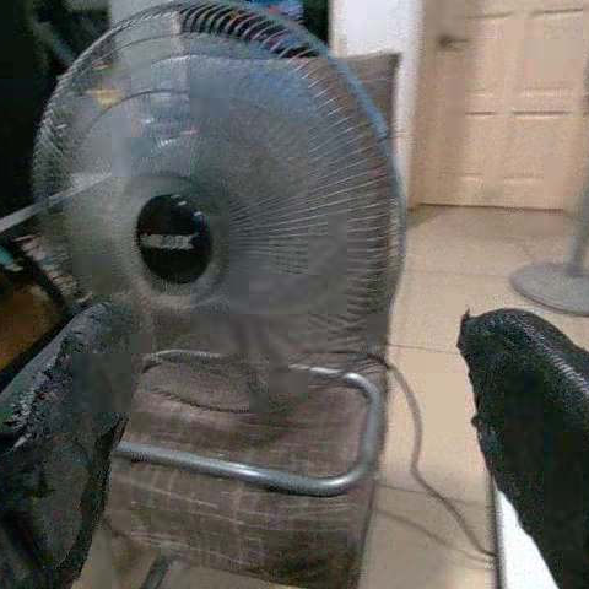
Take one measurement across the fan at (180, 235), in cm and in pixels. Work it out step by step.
True size ~ 39.1 cm
Opposite edges: (44, 219), (401, 263)
Size in pixels = sqrt((401 - 44)**2 + (263 - 219)**2) = 360 px
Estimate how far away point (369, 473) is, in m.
0.559
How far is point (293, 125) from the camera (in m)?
0.436
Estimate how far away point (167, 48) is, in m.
0.465
